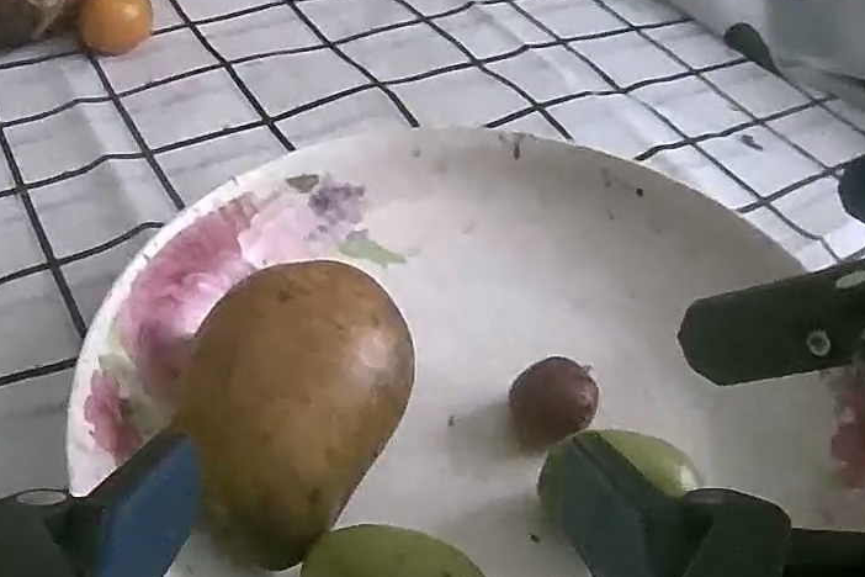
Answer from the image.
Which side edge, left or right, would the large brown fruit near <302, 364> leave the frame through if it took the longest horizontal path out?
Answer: Right.
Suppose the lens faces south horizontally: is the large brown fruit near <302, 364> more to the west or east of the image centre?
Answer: East.
